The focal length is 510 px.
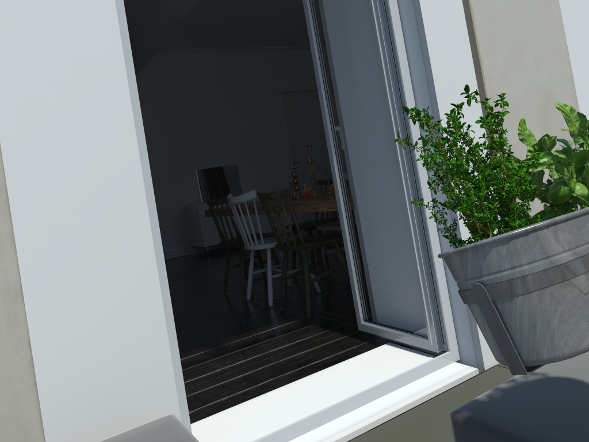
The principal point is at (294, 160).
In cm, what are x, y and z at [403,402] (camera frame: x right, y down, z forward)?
(39, 87, 182)

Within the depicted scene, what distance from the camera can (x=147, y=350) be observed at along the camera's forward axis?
1381 millimetres

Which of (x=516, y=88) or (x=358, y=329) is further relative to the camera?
(x=358, y=329)

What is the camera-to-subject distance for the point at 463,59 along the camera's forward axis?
216 cm

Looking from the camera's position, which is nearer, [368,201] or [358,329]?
[358,329]

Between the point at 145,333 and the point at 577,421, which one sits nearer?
the point at 577,421

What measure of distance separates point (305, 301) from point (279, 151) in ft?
16.7

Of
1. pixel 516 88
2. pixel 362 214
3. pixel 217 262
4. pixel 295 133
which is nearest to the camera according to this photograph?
pixel 516 88

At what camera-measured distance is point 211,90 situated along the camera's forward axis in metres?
8.04

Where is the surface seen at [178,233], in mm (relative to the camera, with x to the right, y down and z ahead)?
(-1728, 1088, 7513)

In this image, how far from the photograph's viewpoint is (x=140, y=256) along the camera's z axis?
4.59 feet

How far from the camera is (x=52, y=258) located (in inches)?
50.8

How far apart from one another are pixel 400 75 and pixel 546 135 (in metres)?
1.46

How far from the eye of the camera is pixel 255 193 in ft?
11.8

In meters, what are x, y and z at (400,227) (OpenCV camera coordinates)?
(3.33, 2.08, 15.88)

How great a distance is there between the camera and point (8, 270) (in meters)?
1.16

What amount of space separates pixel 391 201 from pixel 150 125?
10.1 metres

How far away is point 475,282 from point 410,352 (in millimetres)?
1819

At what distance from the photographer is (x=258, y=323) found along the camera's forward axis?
323 centimetres

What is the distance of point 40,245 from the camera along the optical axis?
1280 millimetres

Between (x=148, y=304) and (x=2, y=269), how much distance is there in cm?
39

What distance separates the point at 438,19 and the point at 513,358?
5.72 ft

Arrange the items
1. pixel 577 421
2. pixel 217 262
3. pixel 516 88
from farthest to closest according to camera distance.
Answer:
pixel 217 262
pixel 516 88
pixel 577 421
